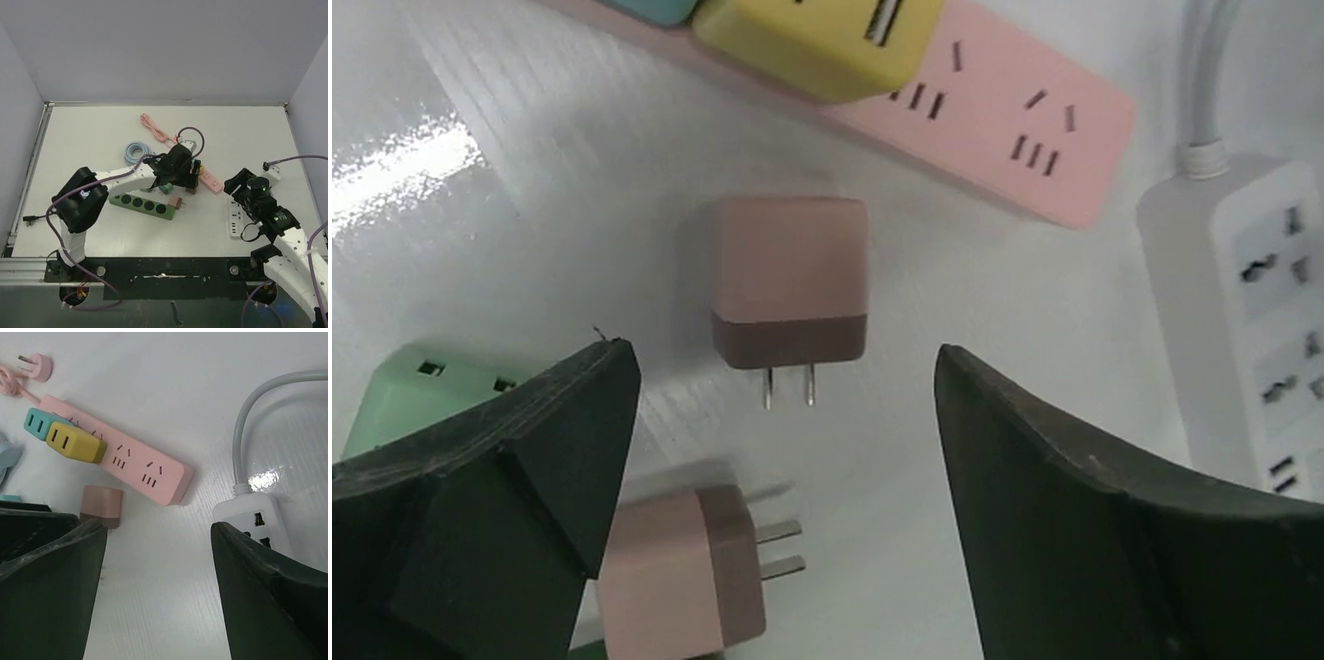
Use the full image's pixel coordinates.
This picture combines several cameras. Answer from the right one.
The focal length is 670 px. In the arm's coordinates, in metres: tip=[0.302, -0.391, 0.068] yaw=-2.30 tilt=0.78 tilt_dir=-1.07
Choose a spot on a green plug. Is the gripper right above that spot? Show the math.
Green plug: at (419, 386)
Where the gripper would land: (752, 324)
Offset right in the picture ≈ -0.081 m
Offset up in the picture ≈ -0.010 m
Picture right, in the arm's axes = (cos(yaw), sin(yaw)) = (cos(-2.30), sin(-2.30)) = (-0.666, -0.746)
Picture up, in the arm's axes = (-sin(yaw), cos(yaw)) = (0.746, -0.666)
Move = offset right × picture right + offset up × picture up = -0.081 × (-0.666, -0.746) + (-0.010) × (0.746, -0.666) = (0.046, 0.067) m
Goal = tip + move = (0.302, -0.391) + (0.046, 0.067) = (0.348, -0.324) m
Length of the move = √(0.046² + 0.067²) = 0.081 m
Lined up (within 0.02 m)? 0.081 ≥ 0.02, so no
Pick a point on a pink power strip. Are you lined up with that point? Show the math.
Pink power strip: at (1001, 120)
Where the gripper would land: (752, 324)
Offset right in the picture ≈ 0.070 m
Offset up in the picture ≈ 0.054 m
Picture right, in the arm's axes = (cos(yaw), sin(yaw)) = (cos(-2.30), sin(-2.30)) = (-0.666, -0.746)
Picture up, in the arm's axes = (-sin(yaw), cos(yaw)) = (0.746, -0.666)
Move = offset right × picture right + offset up × picture up = 0.070 × (-0.666, -0.746) + 0.054 × (0.746, -0.666) = (-0.006, -0.088) m
Goal = tip + move = (0.302, -0.391) + (-0.006, -0.088) = (0.296, -0.479) m
Length of the move = √((-0.006)² + (-0.088)²) = 0.088 m
Lined up (within 0.02 m)? 0.088 ≥ 0.02, so no
